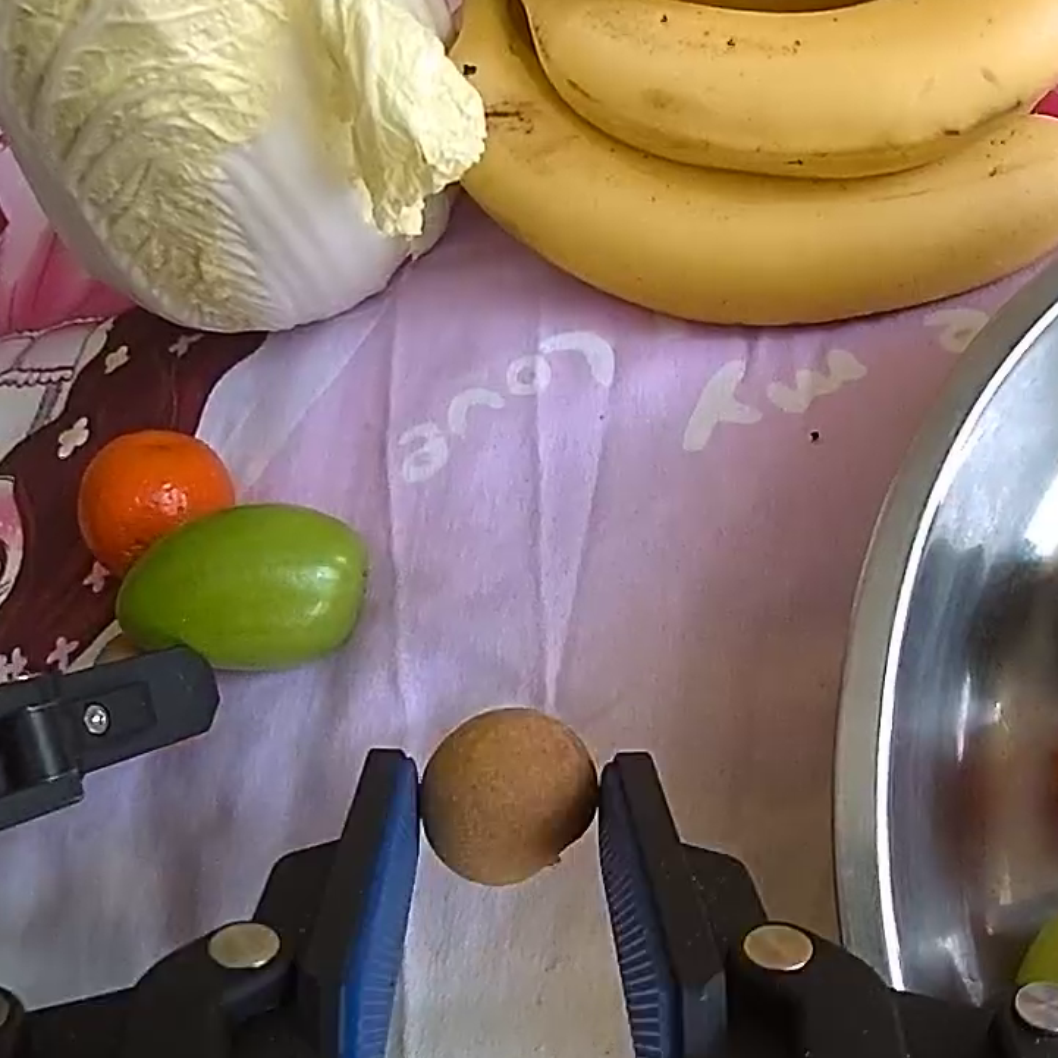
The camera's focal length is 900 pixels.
- Could you tell me the width of the green fruit located at x=264, y=587?
- about 3.5 cm
- Estimate how far from the lens the green fruit located at x=264, y=587 is.
- about 18.1 cm
